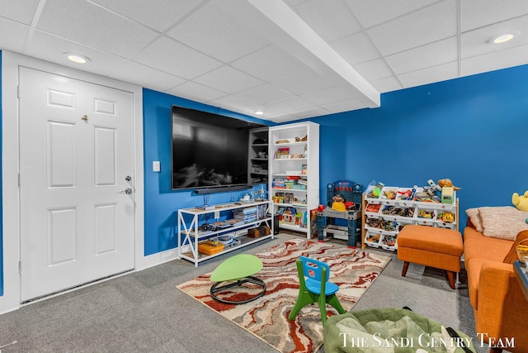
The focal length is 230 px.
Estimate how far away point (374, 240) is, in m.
3.59
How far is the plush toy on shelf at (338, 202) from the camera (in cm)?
392.6
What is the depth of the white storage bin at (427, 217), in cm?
317.2
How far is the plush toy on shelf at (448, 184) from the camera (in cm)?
302.7
